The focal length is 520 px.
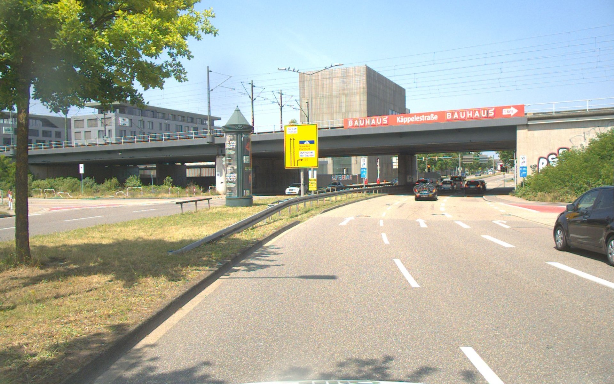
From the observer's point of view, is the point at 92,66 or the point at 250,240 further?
the point at 250,240

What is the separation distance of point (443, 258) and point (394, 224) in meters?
9.30

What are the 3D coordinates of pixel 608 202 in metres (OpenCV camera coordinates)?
(6.29, 0.28, 10.95)

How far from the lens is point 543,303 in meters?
6.97

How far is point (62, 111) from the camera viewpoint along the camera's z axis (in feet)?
32.5

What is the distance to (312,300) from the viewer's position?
6827mm

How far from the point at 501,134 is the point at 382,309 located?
46.3 m

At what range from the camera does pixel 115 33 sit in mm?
7206

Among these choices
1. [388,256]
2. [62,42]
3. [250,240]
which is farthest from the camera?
[250,240]

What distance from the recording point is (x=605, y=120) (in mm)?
43014

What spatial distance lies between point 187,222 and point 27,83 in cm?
1036

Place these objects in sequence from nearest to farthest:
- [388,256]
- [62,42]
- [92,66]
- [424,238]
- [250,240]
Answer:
[62,42] < [92,66] < [388,256] < [250,240] < [424,238]

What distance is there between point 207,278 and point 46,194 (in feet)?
188

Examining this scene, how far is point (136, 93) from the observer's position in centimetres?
1079

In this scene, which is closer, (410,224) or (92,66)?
(92,66)

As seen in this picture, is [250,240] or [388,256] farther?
[250,240]

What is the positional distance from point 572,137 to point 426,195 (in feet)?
46.1

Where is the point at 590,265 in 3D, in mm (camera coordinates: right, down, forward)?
(5537, 1451, 10250)

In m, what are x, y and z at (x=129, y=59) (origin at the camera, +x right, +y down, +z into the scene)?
(-2.60, -1.76, 7.35)

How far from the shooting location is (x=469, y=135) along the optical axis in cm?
5060

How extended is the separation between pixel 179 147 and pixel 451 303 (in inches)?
2620

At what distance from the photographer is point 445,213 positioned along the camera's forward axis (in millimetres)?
27913

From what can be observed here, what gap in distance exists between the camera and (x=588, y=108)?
145 feet
